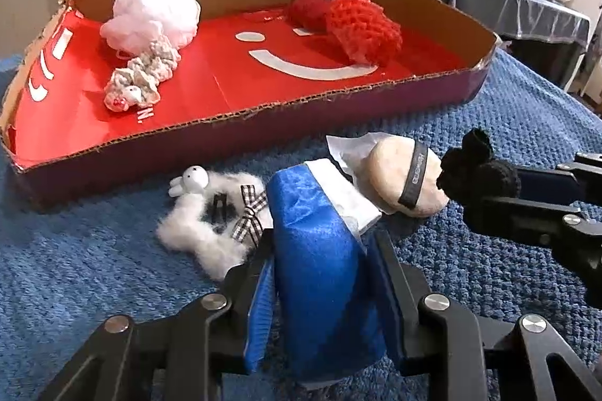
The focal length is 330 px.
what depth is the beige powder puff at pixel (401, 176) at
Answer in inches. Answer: 7.0 inches
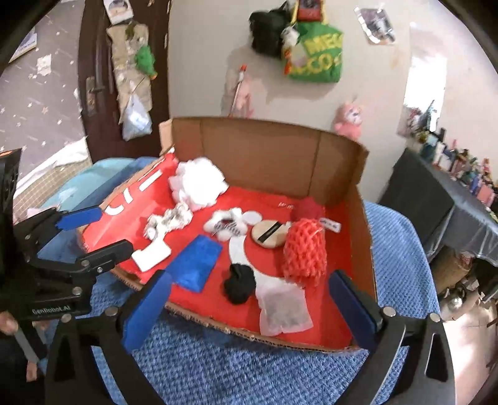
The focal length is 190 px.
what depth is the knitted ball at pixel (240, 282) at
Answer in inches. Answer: 7.4 inches
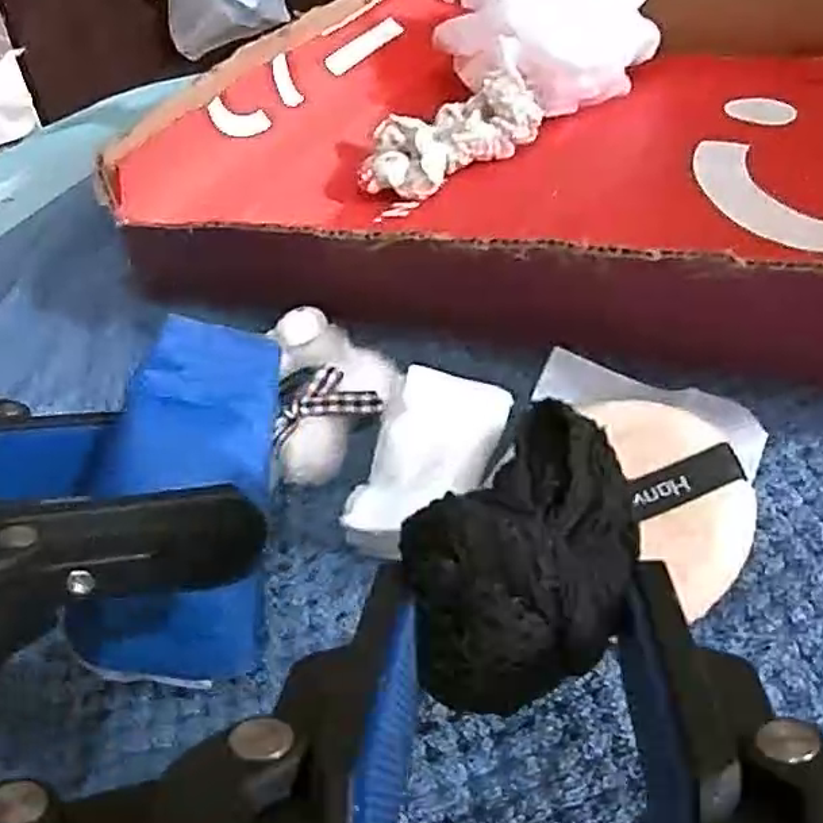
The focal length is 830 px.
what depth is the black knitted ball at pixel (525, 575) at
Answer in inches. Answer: 4.1 inches
